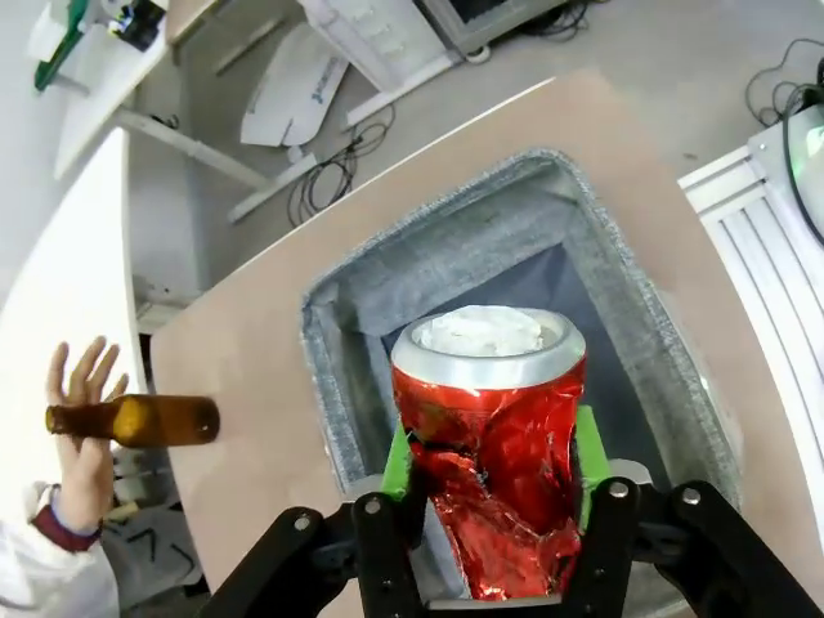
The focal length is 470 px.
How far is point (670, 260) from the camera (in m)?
0.301
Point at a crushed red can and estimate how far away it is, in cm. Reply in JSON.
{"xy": [487, 421], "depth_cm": 10.3}
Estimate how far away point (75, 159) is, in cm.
108.7
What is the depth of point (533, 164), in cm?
27.8
